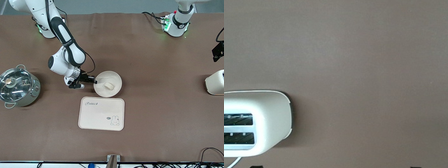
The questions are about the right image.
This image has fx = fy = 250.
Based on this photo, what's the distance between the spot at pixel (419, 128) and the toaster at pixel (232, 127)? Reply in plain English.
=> Straight-line distance, the spot at pixel (419, 128) to the toaster at pixel (232, 127): 17.9in.
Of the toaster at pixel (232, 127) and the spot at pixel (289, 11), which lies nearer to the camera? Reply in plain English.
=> Of the toaster at pixel (232, 127) and the spot at pixel (289, 11), the shallower in depth is the toaster at pixel (232, 127).
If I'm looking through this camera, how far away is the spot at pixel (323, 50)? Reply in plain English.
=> The distance from the camera to the spot at pixel (323, 50) is 25.8in.
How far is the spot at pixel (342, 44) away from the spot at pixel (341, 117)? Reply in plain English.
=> The distance separating the spot at pixel (342, 44) and the spot at pixel (341, 117) is roughly 7.5in.
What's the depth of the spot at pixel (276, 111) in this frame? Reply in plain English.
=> From where the picture was taken, the spot at pixel (276, 111) is about 22.9in away.
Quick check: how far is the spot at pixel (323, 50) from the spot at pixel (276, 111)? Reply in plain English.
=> As the crow flies, the spot at pixel (323, 50) to the spot at pixel (276, 111) is 7.8in.
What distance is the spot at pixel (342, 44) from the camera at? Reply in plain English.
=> The camera depth at the spot at pixel (342, 44) is 25.4in.
